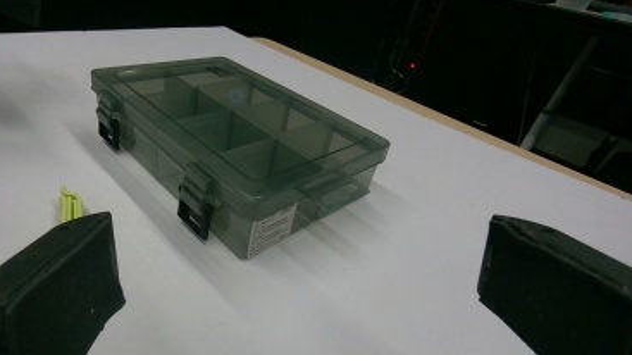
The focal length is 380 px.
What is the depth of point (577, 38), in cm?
142.0
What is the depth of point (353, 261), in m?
0.23
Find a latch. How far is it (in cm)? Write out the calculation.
Location: (197, 186)
Opposite edges: (195, 164), (195, 233)
Size in the image = 233 - 164 = 69 px
Real size ≈ 4.1 cm
Distance = focal length × real size / size in the image = 380 × 4.1 / 69 = 22.6 cm
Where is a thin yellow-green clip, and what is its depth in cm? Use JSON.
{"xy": [69, 200], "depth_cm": 21.7}
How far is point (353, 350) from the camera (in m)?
0.18
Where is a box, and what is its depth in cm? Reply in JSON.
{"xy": [262, 162], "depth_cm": 25.5}
